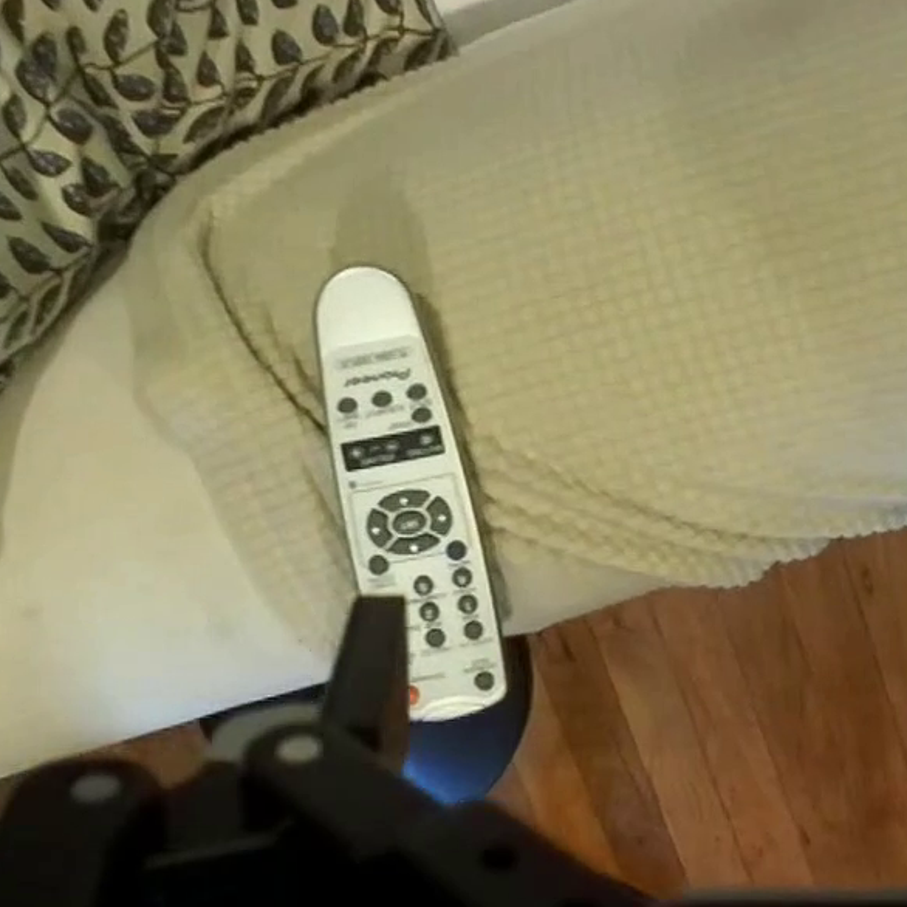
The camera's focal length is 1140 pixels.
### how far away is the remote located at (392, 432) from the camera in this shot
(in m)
Depth: 0.385 meters.

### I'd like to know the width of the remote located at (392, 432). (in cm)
roughly 4.5 centimeters

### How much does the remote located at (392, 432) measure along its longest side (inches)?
6.5 inches.

